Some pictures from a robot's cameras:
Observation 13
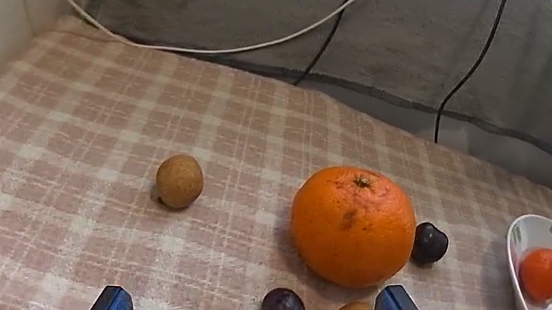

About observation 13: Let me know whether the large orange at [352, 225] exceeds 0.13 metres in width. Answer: No.
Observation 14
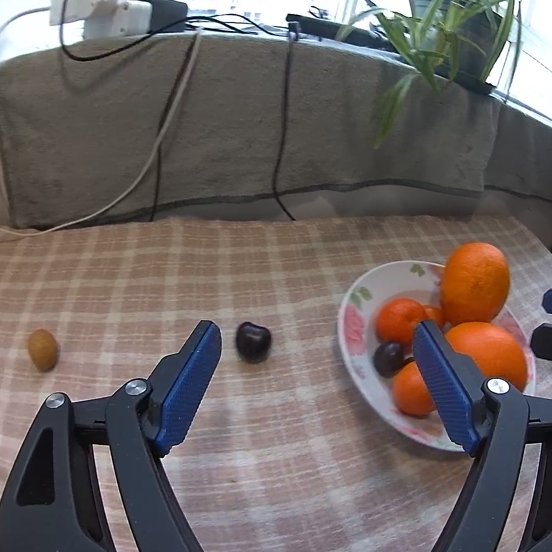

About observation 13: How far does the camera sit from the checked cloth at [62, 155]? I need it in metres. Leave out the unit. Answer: 0.227
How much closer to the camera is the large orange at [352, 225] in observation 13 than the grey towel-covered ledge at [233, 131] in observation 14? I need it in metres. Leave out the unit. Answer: 0.089
